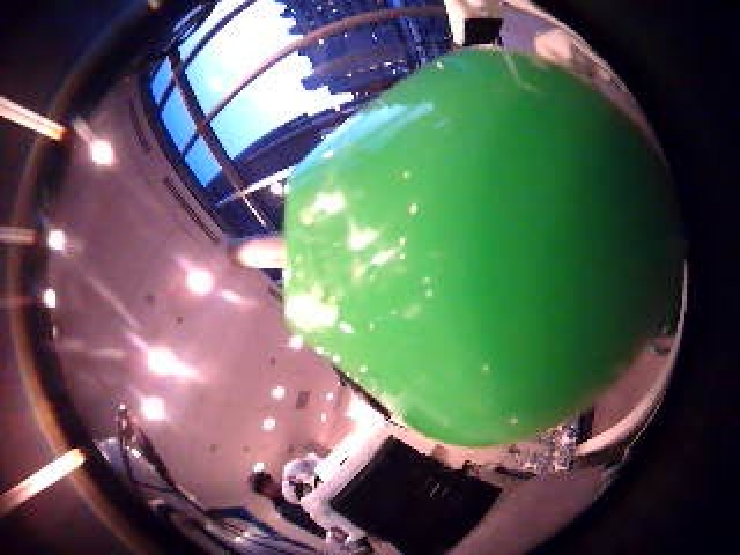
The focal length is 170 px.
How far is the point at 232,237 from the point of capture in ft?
9.377

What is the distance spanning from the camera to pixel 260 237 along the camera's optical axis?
2384mm

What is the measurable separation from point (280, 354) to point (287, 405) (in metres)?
1.512

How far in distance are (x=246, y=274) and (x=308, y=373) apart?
342.2 centimetres

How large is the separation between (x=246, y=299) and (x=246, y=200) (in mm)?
2037

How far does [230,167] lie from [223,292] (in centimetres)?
217.6

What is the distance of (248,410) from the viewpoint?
105.18 inches

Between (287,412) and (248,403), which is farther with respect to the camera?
(287,412)

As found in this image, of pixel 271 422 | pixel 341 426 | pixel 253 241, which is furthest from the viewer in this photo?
pixel 341 426

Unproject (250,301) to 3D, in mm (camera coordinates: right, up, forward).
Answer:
(-2487, -599, 3266)

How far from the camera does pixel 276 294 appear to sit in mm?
3973

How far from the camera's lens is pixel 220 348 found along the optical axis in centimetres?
248.2

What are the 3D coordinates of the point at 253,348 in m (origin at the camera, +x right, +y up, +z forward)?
(-2.481, -1.603, 3.179)

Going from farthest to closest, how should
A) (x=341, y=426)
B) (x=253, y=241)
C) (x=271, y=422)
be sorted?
(x=341, y=426) > (x=271, y=422) > (x=253, y=241)

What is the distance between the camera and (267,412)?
309.7 cm

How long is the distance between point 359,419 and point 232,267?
590.6 cm

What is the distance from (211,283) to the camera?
245.9 centimetres

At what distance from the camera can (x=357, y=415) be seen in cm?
499.3

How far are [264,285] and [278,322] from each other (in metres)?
0.993

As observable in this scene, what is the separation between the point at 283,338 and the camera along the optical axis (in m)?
4.037

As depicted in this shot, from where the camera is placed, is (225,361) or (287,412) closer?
(225,361)

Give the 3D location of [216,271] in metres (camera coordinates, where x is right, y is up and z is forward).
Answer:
(-2.759, 0.031, 2.550)
